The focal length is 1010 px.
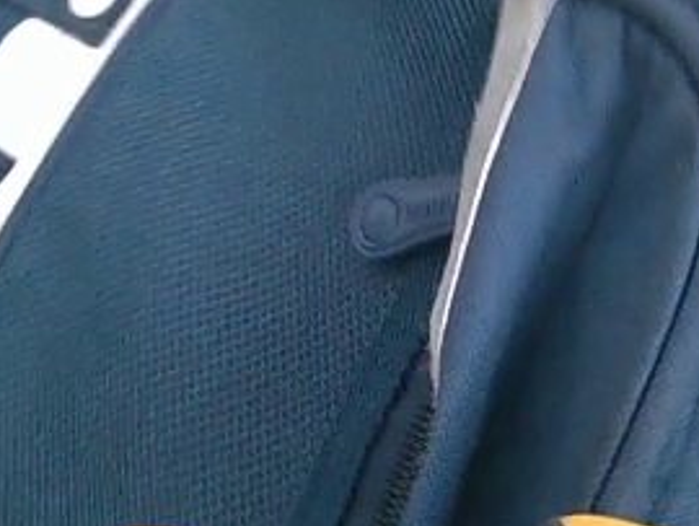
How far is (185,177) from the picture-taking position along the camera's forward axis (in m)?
0.208

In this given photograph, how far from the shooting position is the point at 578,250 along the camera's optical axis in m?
0.148

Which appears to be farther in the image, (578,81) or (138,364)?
(138,364)

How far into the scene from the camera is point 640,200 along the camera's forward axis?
0.460ft

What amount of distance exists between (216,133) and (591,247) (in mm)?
92

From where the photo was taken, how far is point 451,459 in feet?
0.498

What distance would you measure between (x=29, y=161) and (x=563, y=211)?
0.159 m

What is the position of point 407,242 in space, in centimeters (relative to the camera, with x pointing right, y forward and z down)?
(1.0, 18.1, -0.4)

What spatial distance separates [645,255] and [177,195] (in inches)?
4.14

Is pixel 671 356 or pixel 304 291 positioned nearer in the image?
pixel 671 356

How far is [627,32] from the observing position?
5.93 inches

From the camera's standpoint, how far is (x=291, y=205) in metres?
0.197

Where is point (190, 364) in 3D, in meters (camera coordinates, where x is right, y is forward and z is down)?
(-0.030, 0.192, 0.019)

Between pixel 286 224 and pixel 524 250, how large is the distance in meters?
0.061

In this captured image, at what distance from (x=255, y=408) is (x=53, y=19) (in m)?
0.144

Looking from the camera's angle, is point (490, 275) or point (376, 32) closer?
point (490, 275)

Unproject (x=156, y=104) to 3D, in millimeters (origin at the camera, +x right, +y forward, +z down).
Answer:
(-42, 218, -34)

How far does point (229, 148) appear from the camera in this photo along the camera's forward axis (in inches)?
8.10

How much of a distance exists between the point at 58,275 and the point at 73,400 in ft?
0.097

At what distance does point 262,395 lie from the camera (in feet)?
0.606

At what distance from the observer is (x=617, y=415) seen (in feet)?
0.426
